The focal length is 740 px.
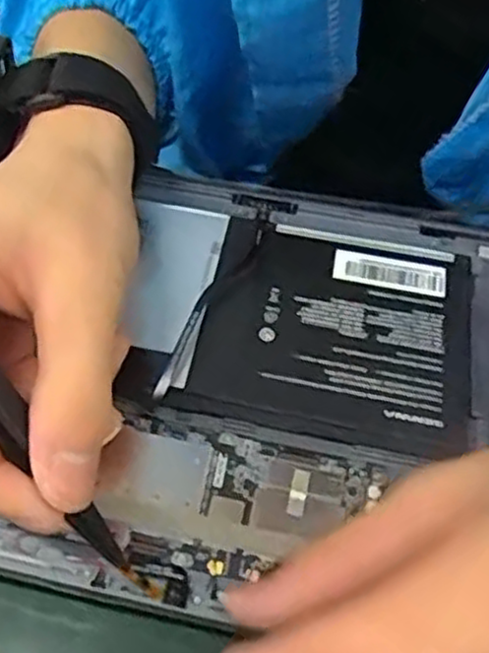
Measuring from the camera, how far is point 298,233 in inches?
12.13

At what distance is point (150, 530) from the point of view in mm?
238

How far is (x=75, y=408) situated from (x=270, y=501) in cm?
7.9

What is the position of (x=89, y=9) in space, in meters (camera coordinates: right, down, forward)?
(-0.065, -0.134, 0.298)

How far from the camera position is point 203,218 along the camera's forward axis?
0.306 m

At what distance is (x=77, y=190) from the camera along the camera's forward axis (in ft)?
0.737

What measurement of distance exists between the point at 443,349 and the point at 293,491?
7.9cm

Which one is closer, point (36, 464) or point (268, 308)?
point (36, 464)

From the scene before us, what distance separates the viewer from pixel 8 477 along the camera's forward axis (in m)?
0.194

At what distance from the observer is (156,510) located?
24.1cm

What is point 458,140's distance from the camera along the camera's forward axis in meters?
0.297

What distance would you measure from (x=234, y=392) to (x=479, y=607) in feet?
0.415

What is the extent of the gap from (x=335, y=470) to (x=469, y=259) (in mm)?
109

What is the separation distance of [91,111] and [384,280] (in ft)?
0.428

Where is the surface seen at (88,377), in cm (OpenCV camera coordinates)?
(-4.3, 1.4, 20.0)

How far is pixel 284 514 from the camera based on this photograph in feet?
0.794

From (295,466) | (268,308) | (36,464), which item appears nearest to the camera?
(36,464)

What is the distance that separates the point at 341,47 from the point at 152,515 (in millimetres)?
181

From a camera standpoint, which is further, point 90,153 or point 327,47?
point 327,47

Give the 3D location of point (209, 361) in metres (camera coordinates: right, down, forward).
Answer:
(-0.013, 0.013, 0.271)

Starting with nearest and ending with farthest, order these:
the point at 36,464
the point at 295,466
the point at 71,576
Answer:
the point at 36,464, the point at 71,576, the point at 295,466

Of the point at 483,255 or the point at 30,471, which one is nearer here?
the point at 30,471

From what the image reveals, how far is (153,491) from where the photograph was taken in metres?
0.245
